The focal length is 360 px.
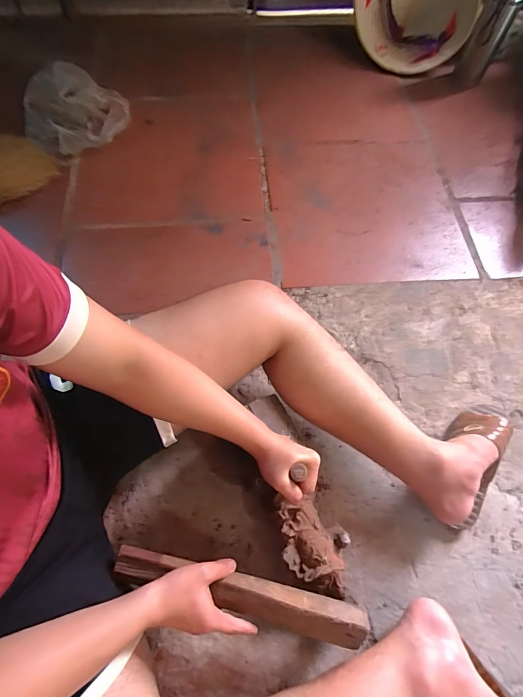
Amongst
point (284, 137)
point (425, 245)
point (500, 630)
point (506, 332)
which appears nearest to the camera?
point (500, 630)

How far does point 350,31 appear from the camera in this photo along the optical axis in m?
1.190

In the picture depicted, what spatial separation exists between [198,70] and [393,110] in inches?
23.35

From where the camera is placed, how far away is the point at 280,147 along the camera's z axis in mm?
993

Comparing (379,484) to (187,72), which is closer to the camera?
(379,484)

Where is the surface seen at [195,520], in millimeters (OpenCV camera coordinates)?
(-114, 296, 621)

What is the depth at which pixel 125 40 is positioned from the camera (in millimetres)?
1070

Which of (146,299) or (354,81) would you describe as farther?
(354,81)

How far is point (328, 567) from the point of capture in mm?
531

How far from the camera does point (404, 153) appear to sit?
1.019 metres

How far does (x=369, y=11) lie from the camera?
45.09 inches

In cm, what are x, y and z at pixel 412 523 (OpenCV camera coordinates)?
(26.1, 30.3, 62.5)

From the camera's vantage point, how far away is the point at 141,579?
0.475 metres

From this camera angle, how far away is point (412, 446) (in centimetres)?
56.0

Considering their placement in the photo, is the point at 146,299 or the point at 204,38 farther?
the point at 204,38

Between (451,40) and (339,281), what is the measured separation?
921mm

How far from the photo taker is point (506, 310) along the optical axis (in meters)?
0.829

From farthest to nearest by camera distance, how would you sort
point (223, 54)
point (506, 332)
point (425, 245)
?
point (223, 54), point (425, 245), point (506, 332)

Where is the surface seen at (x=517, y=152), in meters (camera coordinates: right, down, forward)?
(0.723, -0.553, 1.019)

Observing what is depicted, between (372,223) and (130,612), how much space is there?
906 millimetres

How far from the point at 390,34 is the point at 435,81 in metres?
0.214

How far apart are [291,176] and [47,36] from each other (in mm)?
809

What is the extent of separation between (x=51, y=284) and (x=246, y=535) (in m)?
0.498
